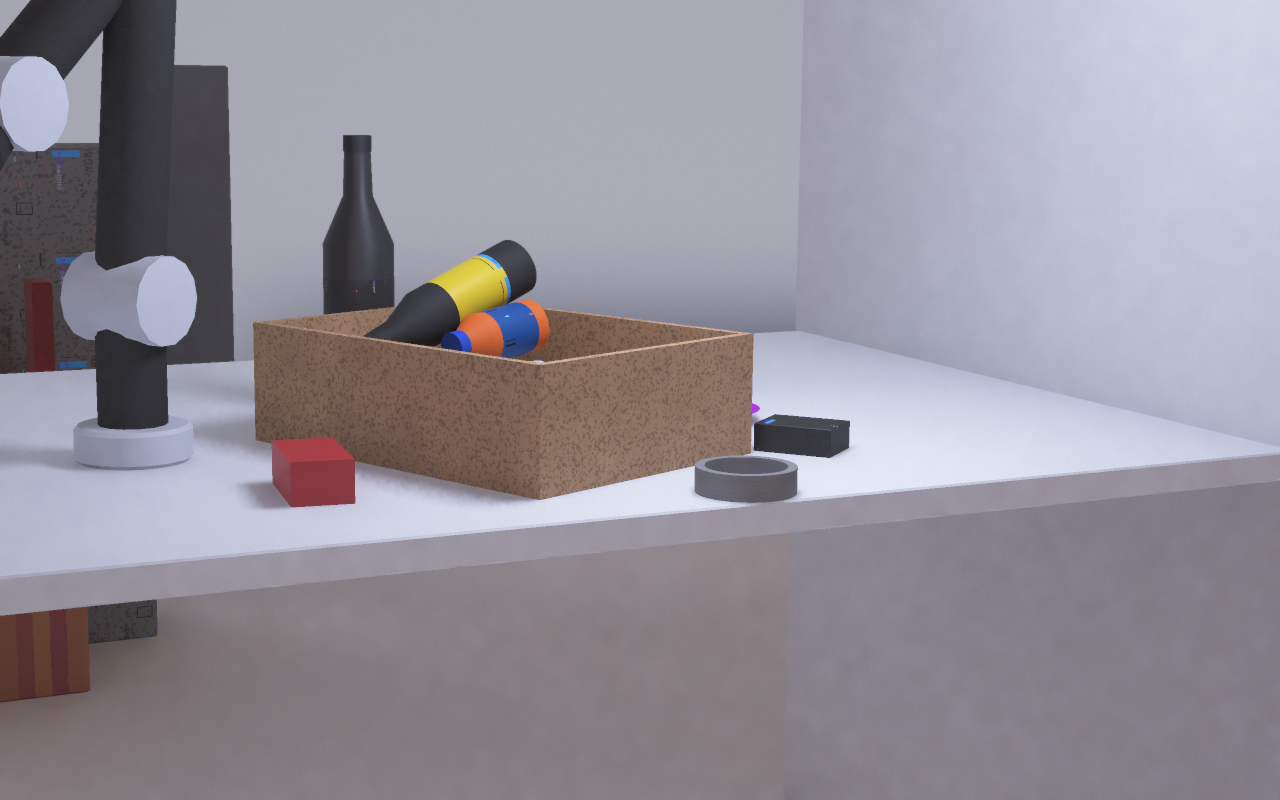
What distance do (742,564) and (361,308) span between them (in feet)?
7.943

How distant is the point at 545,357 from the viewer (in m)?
2.119

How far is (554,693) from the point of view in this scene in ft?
11.455

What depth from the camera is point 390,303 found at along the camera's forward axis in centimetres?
212.1

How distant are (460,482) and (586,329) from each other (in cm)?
32.8

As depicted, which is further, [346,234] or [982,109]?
[982,109]

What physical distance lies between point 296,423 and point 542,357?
299 millimetres

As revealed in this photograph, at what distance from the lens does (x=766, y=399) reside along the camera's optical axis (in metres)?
2.281

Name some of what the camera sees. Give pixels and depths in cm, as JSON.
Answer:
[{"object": "block", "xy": [313, 472], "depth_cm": 169.8}]

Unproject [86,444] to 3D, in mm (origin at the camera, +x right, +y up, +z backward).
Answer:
(-516, -42, -1845)

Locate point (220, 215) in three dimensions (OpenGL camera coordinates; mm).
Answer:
(-884, 389, -4167)

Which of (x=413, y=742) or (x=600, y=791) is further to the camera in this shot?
(x=413, y=742)

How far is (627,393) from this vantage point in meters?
1.809

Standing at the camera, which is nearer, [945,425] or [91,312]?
[91,312]

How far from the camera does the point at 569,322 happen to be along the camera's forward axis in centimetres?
209.0

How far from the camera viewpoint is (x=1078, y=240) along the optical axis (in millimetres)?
2298

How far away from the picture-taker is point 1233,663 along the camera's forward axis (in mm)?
2109

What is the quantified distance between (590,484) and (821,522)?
0.690 ft
